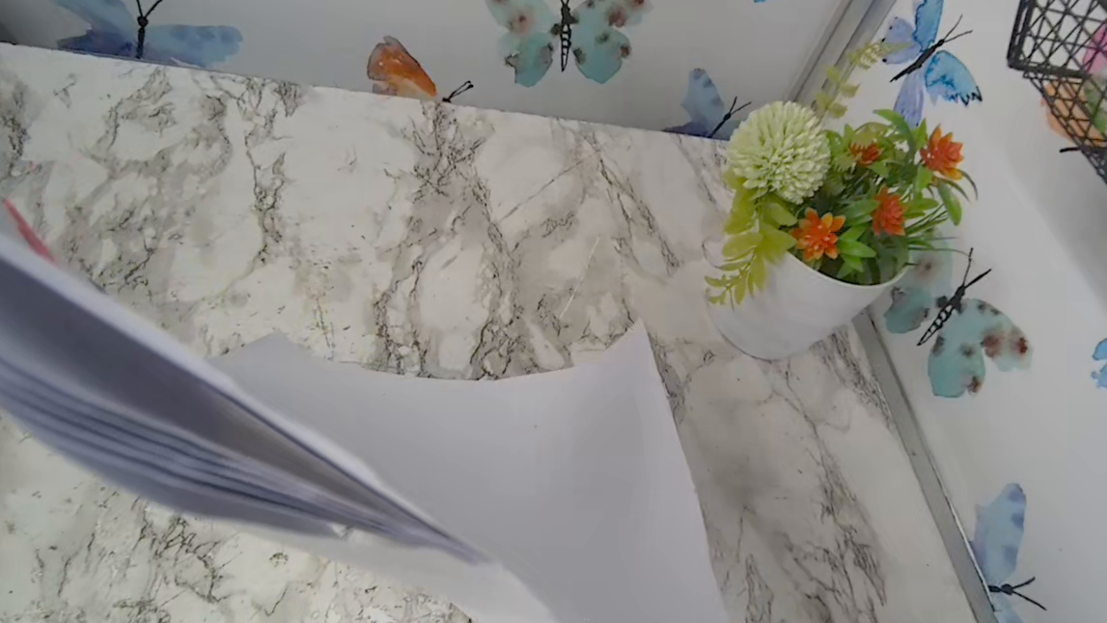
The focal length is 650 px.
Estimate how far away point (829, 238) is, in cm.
41.5
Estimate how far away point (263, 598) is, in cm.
33.9
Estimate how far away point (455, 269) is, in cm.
48.1
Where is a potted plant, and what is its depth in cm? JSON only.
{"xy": [844, 200], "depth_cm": 42.2}
